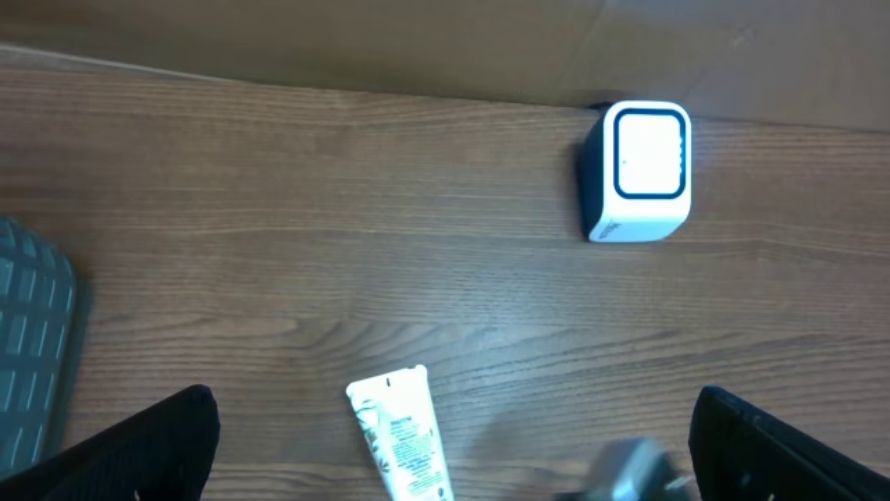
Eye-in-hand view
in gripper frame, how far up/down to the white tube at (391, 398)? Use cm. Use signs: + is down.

20.8

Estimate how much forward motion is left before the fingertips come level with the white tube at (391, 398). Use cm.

21.8

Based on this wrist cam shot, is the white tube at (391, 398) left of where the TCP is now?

yes

